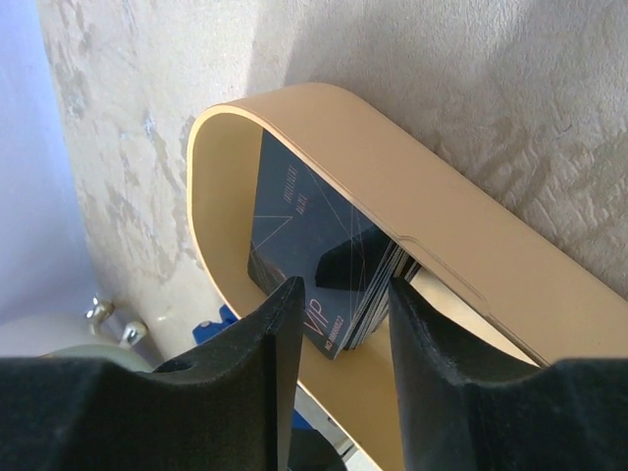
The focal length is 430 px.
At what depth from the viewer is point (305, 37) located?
0.149m

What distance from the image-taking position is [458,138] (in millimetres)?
123

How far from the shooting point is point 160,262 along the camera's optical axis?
1.233ft

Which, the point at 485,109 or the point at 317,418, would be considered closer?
the point at 485,109

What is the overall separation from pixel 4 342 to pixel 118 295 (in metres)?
0.124

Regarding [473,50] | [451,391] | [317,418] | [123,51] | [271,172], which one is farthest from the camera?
[123,51]

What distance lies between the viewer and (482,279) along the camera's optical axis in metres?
0.096

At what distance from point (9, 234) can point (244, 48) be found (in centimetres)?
47.5

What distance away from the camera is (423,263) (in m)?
0.095

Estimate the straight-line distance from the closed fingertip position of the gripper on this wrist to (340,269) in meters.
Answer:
0.010

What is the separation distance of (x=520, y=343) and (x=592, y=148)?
5.1 cm

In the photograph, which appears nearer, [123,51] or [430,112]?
[430,112]

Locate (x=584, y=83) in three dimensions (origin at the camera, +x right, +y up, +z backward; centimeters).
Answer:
(6.2, 3.5, -9.3)

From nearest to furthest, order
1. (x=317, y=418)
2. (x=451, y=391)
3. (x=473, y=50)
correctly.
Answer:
(x=451, y=391), (x=473, y=50), (x=317, y=418)

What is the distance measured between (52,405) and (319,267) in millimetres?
117

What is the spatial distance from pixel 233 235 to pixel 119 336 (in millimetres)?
439

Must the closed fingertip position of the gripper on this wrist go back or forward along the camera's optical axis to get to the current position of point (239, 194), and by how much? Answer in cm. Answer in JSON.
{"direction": "forward", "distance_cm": 2.7}

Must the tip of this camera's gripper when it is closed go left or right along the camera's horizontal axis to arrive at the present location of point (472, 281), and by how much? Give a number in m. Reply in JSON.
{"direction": "right", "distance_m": 0.025}

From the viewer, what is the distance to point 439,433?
2.61 inches

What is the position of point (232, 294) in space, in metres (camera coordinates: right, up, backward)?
(-0.035, -0.026, -0.187)

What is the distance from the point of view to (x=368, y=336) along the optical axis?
0.174 meters

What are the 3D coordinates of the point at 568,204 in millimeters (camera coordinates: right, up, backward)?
(67, 8, -107)

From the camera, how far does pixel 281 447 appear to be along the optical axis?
101 mm

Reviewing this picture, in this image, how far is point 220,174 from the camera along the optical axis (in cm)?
16.4

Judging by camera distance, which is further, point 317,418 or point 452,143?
point 317,418

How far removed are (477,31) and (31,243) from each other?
590mm

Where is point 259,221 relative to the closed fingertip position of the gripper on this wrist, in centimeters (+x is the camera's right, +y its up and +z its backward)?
(-3.1, 2.3, -1.2)
